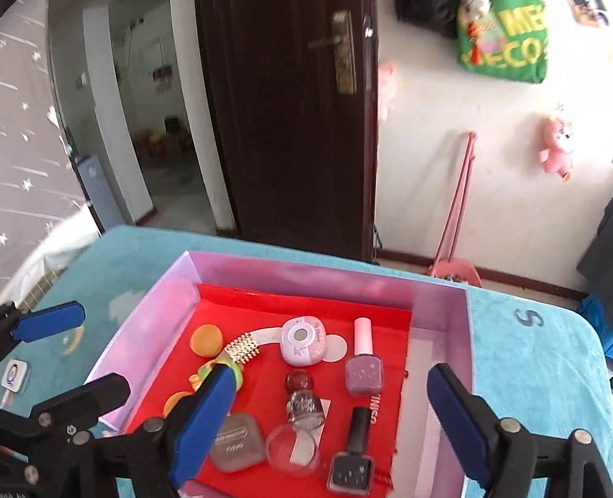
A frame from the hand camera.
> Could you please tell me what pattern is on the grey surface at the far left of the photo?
It has a pattern of white stars.
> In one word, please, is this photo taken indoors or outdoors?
Indoors
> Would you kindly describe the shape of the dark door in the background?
The door is a tall rectangle.
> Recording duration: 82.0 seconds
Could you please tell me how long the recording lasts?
The recording lasts 82.0 seconds.
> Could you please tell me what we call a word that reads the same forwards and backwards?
A palindrome
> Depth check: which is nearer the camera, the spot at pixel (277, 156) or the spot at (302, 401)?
the spot at (302, 401)
